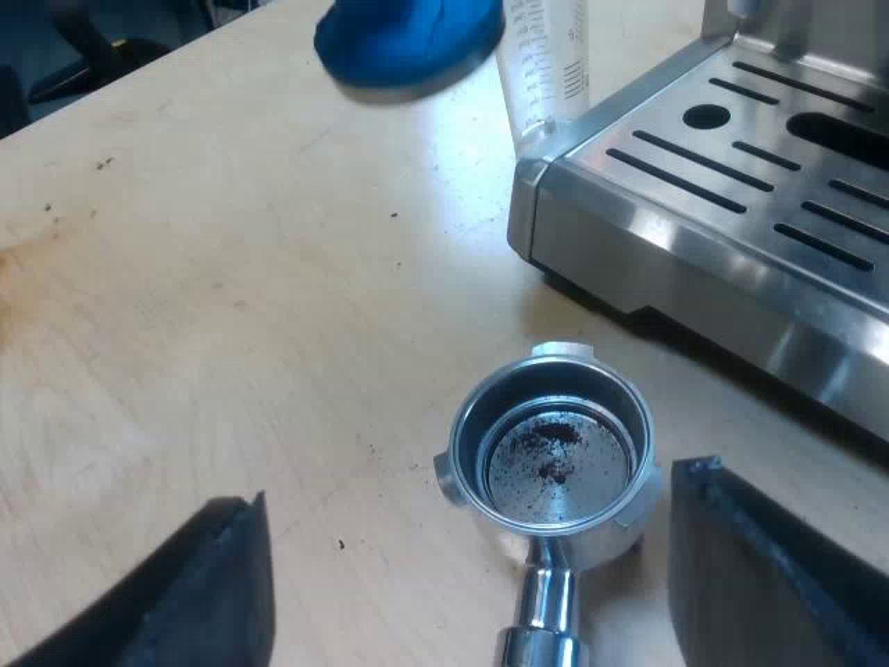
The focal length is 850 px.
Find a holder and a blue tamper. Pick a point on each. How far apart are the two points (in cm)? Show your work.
Holder: at (556, 459), depth ≈ 26.2 cm
Blue tamper: at (410, 42), depth ≈ 20.7 cm
Offset across the image ≈ 11.6 cm
Depth offset = 26.2 - 20.7 = 5.5 cm
Straight-line distance = sqrt(offset across the image^2 + depth offset^2) = sqrt(11.6^2 + 5.5^2) = 12.8 cm
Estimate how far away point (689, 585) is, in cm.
11.2
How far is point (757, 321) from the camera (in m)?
0.288
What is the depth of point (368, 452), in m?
0.335
